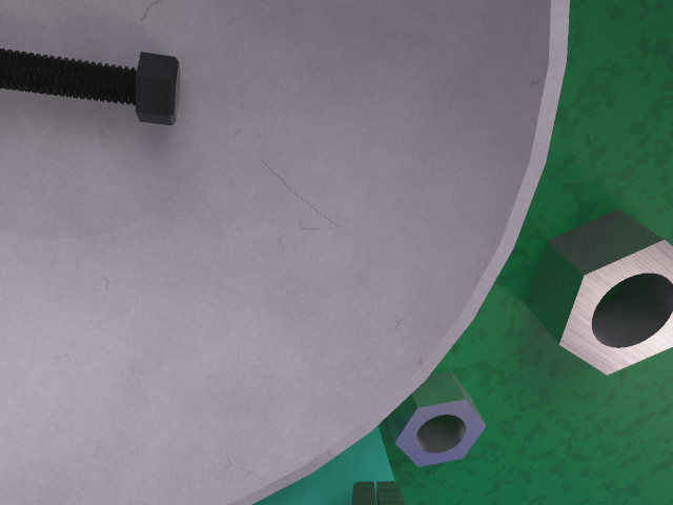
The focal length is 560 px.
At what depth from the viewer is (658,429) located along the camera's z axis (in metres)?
0.21

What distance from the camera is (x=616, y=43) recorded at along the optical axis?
0.14 meters

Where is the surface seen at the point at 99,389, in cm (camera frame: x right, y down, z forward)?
(-5.8, 3.4, 13.7)

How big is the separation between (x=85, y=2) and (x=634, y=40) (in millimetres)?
128

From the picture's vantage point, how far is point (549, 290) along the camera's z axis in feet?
0.53

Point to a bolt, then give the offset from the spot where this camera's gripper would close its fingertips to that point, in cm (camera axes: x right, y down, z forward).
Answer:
[99,81], offset (-5.7, -9.1, -2.3)

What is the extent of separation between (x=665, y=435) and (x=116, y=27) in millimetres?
229

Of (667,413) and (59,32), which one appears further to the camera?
(667,413)

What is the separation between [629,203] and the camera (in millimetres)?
162

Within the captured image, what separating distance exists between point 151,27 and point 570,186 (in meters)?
0.12

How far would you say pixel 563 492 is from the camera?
0.22 m

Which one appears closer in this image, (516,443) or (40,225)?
(40,225)

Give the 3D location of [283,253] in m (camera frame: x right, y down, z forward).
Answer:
(-0.013, 0.000, 0.134)

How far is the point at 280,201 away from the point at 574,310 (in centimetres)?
8.4

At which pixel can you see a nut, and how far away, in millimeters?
(440, 430), 186 millimeters

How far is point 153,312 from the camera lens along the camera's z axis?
0.14 meters

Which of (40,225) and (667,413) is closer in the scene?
(40,225)

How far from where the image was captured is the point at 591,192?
15.8cm

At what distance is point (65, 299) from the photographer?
139mm
